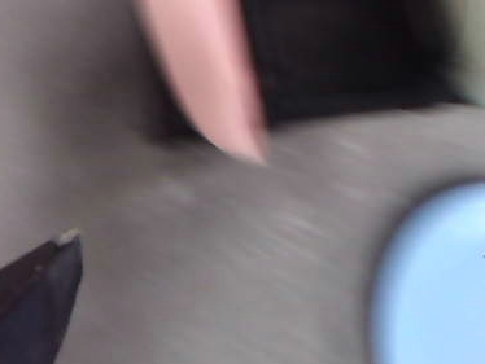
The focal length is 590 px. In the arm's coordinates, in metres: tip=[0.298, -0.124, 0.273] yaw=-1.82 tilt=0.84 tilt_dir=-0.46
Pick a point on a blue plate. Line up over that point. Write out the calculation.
Blue plate: at (446, 356)
Spot straight below the gripper: (194, 343)
Gap right in the image ≈ 0.155 m
Gap up in the image ≈ -0.007 m
Image right, in the arm's axes = (cos(yaw), sin(yaw)) = (cos(-1.82), sin(-1.82)) = (-0.247, -0.969)
Image up, in the arm's axes = (-sin(yaw), cos(yaw)) = (0.969, -0.247)
Move = gap right · image right + gap up · image up = 0.155 · (-0.247, -0.969) + (-0.007) · (0.969, -0.247) = (-0.045, -0.148) m
Target = tip + move = (0.298, -0.124) + (-0.045, -0.148) = (0.253, -0.272) m
Distance to move = √((-0.045)² + (-0.148)²) = 0.155 m
Lined up before moving (within 0.02 m)? 0.155 ≥ 0.02, so no
